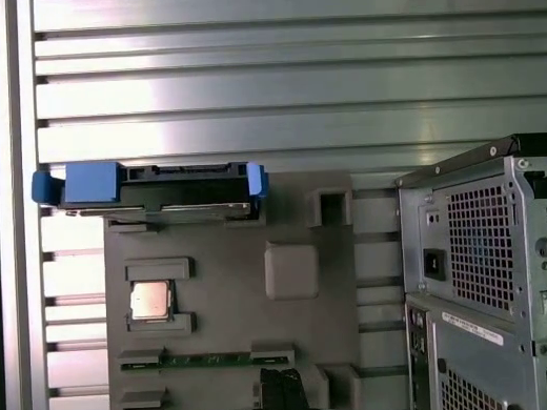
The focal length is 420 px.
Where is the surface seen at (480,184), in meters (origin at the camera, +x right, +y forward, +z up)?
(0.130, 0.267, 0.013)

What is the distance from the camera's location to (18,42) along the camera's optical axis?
0.370m

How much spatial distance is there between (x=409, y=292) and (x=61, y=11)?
1.308 feet

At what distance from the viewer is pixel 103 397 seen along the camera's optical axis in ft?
1.144

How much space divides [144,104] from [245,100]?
0.296ft

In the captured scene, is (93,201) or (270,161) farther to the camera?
(270,161)

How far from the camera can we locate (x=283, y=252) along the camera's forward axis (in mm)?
224

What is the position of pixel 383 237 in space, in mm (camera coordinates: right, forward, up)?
(98, 376, -29)

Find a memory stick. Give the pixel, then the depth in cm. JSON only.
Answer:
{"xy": [206, 359], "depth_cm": 34.0}

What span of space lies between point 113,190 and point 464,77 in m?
0.333

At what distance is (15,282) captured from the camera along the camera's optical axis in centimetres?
35.2

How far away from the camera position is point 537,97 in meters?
0.394

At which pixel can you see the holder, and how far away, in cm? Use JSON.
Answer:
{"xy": [238, 322], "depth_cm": 35.4}

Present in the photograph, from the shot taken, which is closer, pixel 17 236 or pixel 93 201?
pixel 93 201

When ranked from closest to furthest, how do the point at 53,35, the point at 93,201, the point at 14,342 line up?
the point at 93,201 → the point at 14,342 → the point at 53,35

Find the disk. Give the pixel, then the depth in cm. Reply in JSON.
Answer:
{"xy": [158, 186], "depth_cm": 21.3}

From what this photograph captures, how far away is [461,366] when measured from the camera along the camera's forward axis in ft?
0.883

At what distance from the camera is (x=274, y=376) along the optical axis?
15.4cm

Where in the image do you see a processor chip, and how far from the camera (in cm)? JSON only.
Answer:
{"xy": [149, 300], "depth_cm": 34.2}

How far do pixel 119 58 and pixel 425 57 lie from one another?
278 millimetres

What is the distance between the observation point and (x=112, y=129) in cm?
36.6
